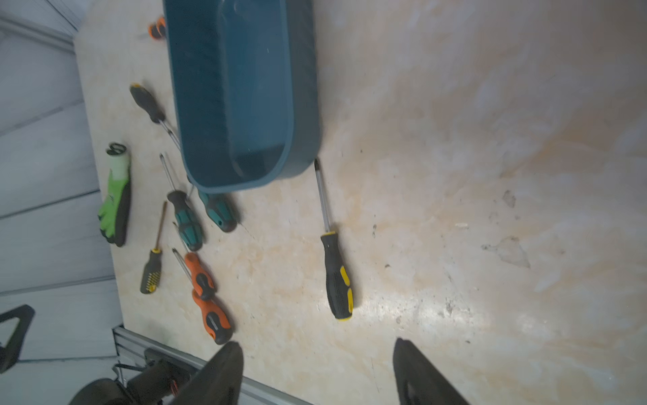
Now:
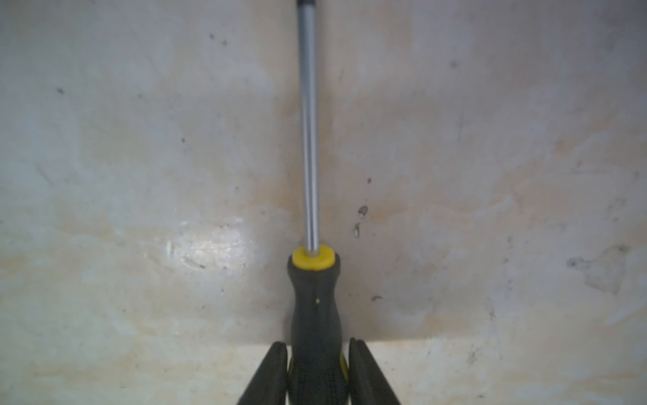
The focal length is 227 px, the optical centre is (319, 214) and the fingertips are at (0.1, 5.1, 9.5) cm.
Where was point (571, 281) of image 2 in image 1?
[490, 258]
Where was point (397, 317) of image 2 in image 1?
[399, 276]
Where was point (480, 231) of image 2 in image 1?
[425, 232]
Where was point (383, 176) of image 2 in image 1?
[379, 213]
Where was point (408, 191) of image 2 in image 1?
[390, 218]
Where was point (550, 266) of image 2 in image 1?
[471, 249]
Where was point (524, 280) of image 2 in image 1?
[459, 257]
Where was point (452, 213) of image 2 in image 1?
[410, 225]
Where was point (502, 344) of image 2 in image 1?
[465, 299]
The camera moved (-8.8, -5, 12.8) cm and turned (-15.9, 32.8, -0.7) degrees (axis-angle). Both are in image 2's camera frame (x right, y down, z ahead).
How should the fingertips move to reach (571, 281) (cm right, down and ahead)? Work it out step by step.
Match in image 1: (490, 258)
Lens distortion: small
Corrected for the turn = (490, 258) rotated by (15.9, -32.8, 0.7) degrees = (334, 191)
Parallax in x = 334 − 571 = -237 px
Pixels from centre = 334 − 319 = 15 px
Depth = (focal length × move right − pixels from centre × move ahead) ÷ parallax = (227 × (-8.8) − 15 × 12.8) ÷ (-237) = (-1997.6 − 192) ÷ (-237) = -2189.6 ÷ (-237) = 9.2 cm
Right of the camera ≈ 10.3 cm
Down from the camera ≈ 2.5 cm
Offset = (right, down, depth) − fingertips = (10.3, 2.5, 9.2) − (0.1, 5.1, 9.5) = (10.2, -2.6, -0.3) cm
Is that point where the fingertips would close? no
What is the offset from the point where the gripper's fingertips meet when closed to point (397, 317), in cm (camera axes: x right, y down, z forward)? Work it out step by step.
Match in image 1: (399, 276)
Lens distortion: small
Corrected for the turn = (399, 276) rotated by (15.9, -32.8, 0.7) degrees = (263, 209)
Parallax in x = 263 − 397 = -134 px
Pixels from centre = 263 − 319 = -56 px
Depth = (focal length × move right − pixels from centre × move ahead) ÷ parallax = (227 × (-8.8) − (-56) × 12.8) ÷ (-134) = (-1997.6 − (-716.8)) ÷ (-134) = -1280.8 ÷ (-134) = 9.6 cm
Right of the camera ≈ 3.3 cm
Down from the camera ≈ 4.0 cm
Offset = (right, down, depth) − fingertips = (3.3, 4.0, 9.6) − (0.1, 5.1, 9.5) = (3.2, -1.1, 0.1) cm
Is that point where the fingertips would close? maybe
